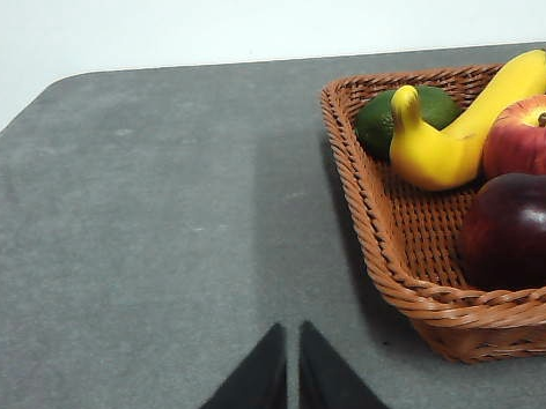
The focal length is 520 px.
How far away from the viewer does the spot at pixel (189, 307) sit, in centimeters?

Approx. 30.6 centimeters.

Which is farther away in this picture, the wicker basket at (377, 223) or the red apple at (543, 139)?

The red apple.

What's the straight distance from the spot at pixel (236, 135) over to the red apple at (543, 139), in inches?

Approx. 11.2 inches.

